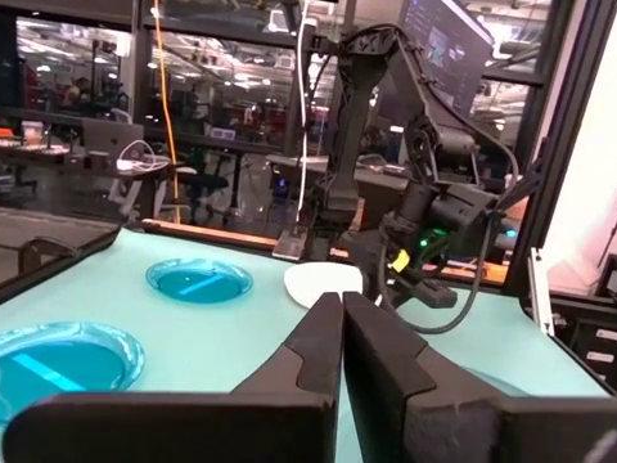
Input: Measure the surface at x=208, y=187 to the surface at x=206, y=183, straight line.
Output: It's about 4.0 cm.
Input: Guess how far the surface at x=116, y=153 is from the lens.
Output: Its depth is about 216.5 cm.
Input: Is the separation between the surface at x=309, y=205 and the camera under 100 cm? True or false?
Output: True.
